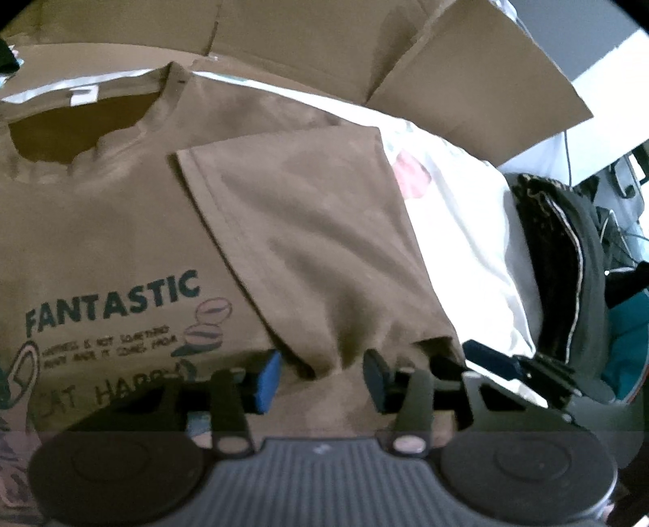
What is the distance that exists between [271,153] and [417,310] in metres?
0.160

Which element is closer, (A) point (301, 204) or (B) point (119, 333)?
(B) point (119, 333)

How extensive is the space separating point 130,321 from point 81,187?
0.100m

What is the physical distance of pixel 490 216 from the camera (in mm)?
308

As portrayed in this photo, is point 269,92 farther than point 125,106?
Yes

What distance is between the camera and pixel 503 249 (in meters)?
0.306

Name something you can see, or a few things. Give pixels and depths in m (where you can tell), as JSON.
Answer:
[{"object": "folded-over sleeve", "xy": [300, 227], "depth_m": 0.201}, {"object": "neckline", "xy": [77, 130]}, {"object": "brown T-shirt", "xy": [122, 227], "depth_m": 0.149}]

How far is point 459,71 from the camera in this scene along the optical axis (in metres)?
0.239

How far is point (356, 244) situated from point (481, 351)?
0.410 feet

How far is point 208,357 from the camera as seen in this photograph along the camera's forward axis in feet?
0.496

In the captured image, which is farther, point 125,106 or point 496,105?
point 496,105

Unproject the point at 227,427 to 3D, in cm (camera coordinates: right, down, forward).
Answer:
(-2.4, 3.5, 6.5)

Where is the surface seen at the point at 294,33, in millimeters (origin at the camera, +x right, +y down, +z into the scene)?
(-31, -272, 238)

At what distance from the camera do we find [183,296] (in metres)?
0.155

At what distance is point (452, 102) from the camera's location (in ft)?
0.932

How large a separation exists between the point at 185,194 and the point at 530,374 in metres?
0.272

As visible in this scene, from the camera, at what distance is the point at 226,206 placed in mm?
182

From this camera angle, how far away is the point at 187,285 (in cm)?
15.8
